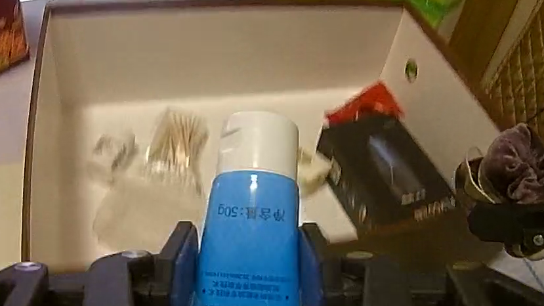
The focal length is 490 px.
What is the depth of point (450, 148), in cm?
41.5
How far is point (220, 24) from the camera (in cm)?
43.1
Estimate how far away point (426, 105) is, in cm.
44.9
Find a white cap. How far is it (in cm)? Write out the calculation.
Pixel: (254, 140)
Opposite edges: (220, 140), (297, 146)
Apparent span = √((297 − 220)² + (146 − 140)²) = 77 px
Physical span ≈ 2.6 cm
Distance = focal length × physical span ÷ apparent span = 490 × 2.6 ÷ 77 = 16.5 cm
